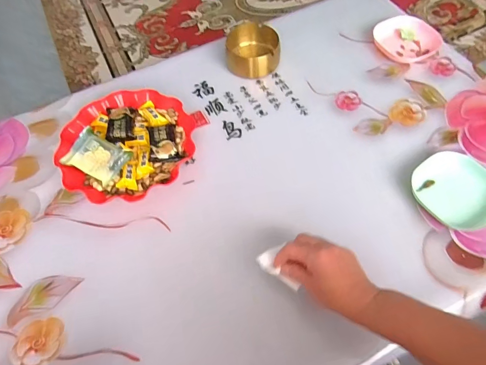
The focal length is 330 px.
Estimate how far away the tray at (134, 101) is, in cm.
59.2
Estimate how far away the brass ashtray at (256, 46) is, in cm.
69.0
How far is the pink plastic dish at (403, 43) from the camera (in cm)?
72.3
